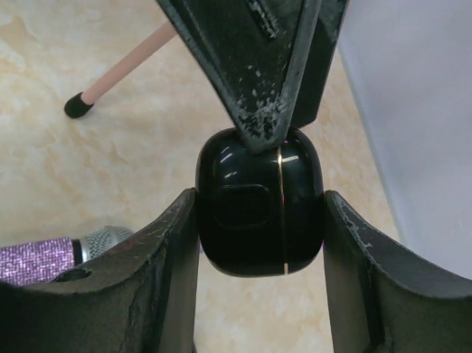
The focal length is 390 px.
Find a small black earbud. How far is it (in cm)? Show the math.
Location: (260, 190)
Endpoints: (197, 202), (323, 202)
Size in pixels = 323 - 197 = 126 px
Actual size ≈ 4.2 cm
Depth = focal length · actual size / size in pixels = 390 · 4.2 / 126 = 13.0 cm
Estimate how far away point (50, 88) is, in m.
0.38
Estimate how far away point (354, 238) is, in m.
0.10
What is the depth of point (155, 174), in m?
0.42
